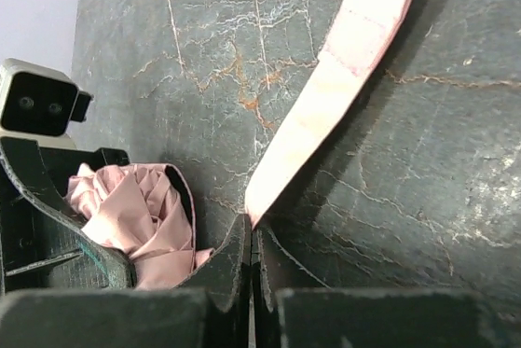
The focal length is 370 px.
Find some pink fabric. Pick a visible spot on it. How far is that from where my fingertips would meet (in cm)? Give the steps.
Where the fingertips would meet: at (251, 224), depth: about 14.9 cm
Pink fabric: at (130, 203), depth: about 17.0 cm
Forward = object depth - fingertip depth = 17.0 - 14.9 = 2.1 cm
Right of the fingertips: about -5.7 cm
Down from the fingertips: about -0.7 cm
Distance = sqrt(forward^2 + right^2 + down^2) = sqrt(2.1^2 + (-5.7)^2 + (-0.7)^2) = 6.1 cm
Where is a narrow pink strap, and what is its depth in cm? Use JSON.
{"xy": [371, 16], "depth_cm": 10.8}
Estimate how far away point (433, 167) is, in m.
0.095
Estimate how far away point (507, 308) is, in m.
0.081
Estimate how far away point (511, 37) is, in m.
0.081
